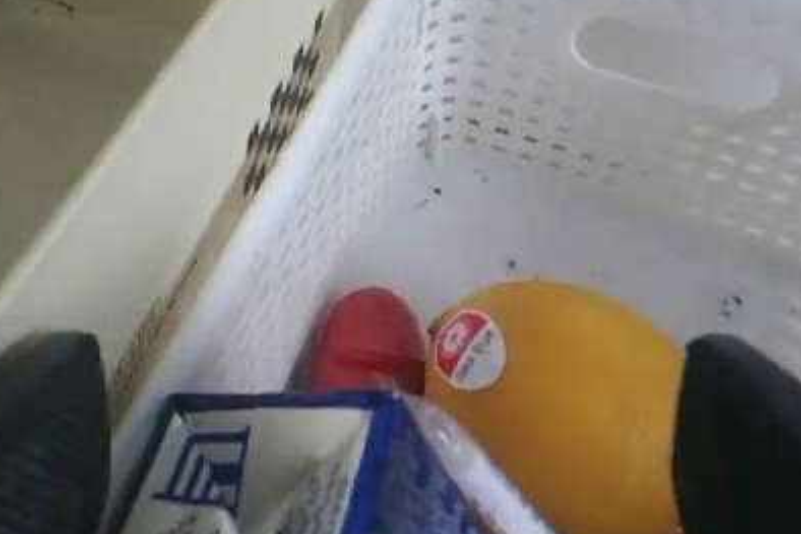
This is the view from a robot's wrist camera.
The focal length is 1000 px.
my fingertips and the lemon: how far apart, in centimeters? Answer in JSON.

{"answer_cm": 9.2}

